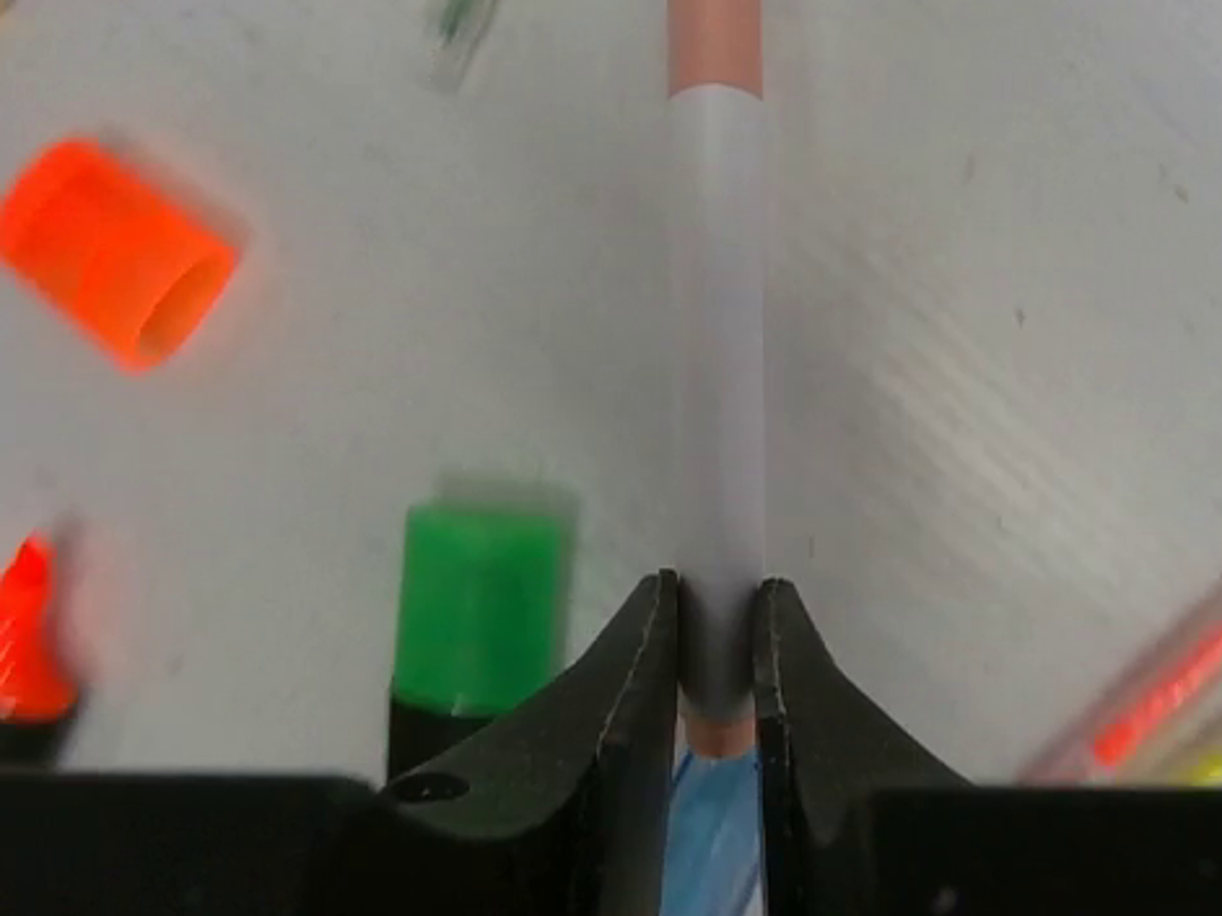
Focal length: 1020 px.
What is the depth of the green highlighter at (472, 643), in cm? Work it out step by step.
Physical size ≈ 2.7 cm
Edge pixels: (399, 637), (561, 651)
Apparent size = √((561 - 399)² + (651 - 637)²) = 163 px
Depth = focal length × physical size / apparent size = 1020 × 2.7 / 163 = 16.9 cm
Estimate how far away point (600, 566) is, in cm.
18.1
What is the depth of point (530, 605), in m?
0.171
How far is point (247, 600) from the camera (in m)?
0.182
